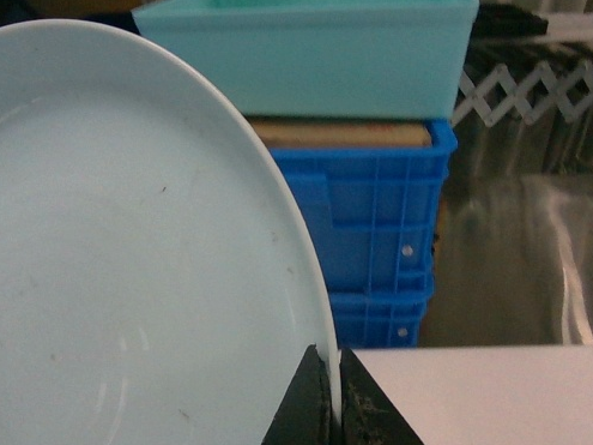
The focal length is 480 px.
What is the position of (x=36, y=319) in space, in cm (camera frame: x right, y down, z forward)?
(-7.2, 2.7, 13.0)

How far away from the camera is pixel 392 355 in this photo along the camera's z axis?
0.486 meters

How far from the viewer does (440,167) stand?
42.6cm

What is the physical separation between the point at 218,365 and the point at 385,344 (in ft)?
1.472

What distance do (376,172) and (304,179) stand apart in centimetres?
6.3

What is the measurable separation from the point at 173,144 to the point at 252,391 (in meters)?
0.063

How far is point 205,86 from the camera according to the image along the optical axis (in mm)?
100

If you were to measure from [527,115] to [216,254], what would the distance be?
115.6 cm

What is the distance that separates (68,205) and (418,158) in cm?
33.7

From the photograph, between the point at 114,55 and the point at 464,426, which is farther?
the point at 464,426

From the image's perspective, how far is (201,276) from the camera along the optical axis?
4.54 inches

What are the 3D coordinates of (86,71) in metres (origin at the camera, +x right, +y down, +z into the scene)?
(-0.054, -0.039, 0.124)

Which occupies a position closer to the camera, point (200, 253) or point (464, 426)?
point (200, 253)

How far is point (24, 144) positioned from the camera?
139 mm

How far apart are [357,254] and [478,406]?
180 mm

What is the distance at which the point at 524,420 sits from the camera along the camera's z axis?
429 mm

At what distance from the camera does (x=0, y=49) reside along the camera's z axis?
125 millimetres

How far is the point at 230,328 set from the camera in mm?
111

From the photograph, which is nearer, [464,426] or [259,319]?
[259,319]

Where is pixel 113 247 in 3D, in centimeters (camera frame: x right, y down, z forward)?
(-4.8, 0.7, 12.5)

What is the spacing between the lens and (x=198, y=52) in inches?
18.78
